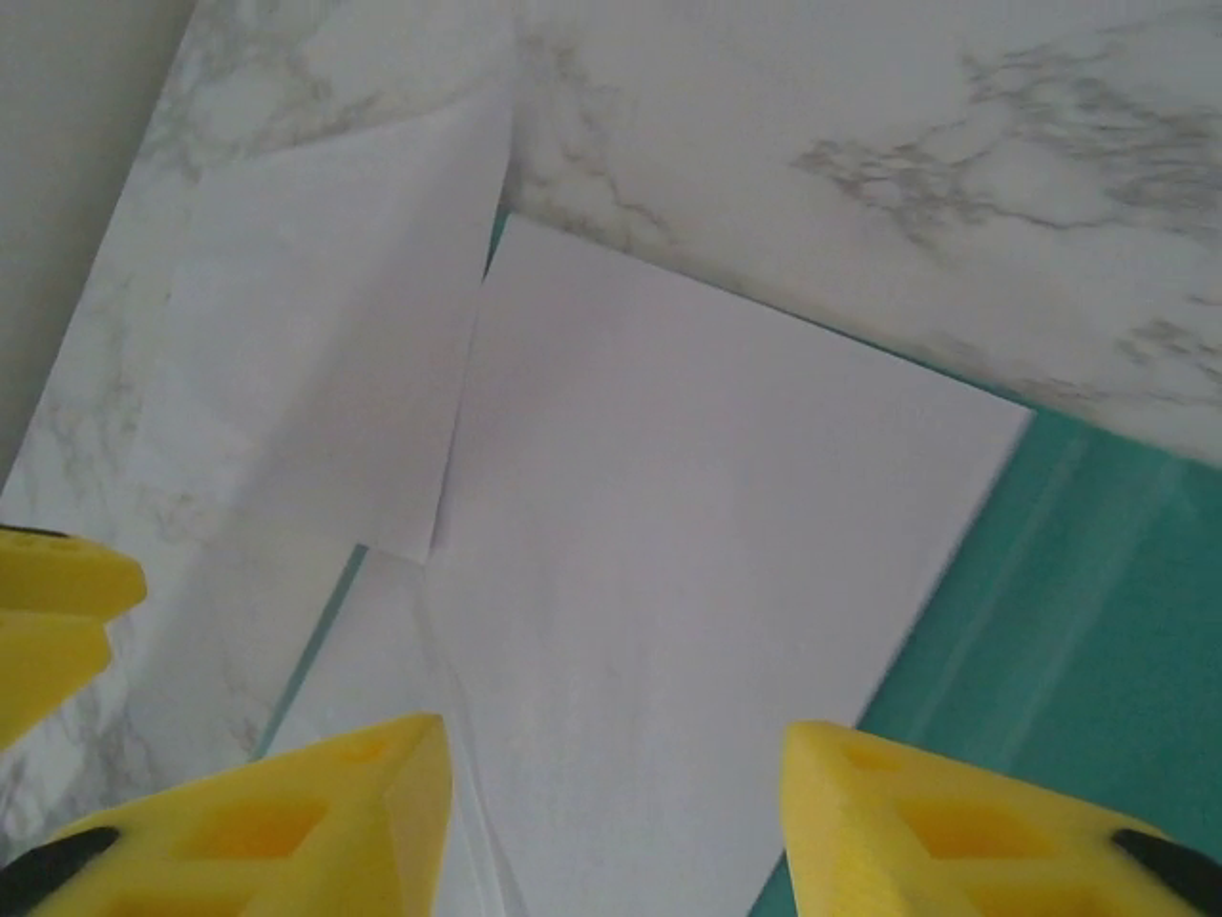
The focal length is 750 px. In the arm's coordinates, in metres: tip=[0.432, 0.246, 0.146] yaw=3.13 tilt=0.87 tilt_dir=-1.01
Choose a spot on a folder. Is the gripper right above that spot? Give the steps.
Folder: at (1079, 631)
Where the gripper would land: (887, 708)
Error right in the picture ≈ 0.047 m
Error up in the picture ≈ 0.019 m
Picture right, in the arm's axes = (cos(yaw), sin(yaw)) = (cos(3.13), sin(3.13)) = (-1.000, 0.012)
Picture up, in the arm's axes = (-sin(yaw), cos(yaw)) = (-0.012, -1.000)
Move = error right × picture right + error up × picture up = 0.047 × (-1.000, 0.012) + 0.019 × (-0.012, -1.000) = (-0.047, -0.018) m
New position = tip + move = (0.432, 0.246) + (-0.047, -0.018) = (0.385, 0.228) m
Length of the move = √((-0.047)² + (-0.018)²) = 0.050 m
Lined up (within 0.02 m)? 0.050 ≥ 0.02, so no
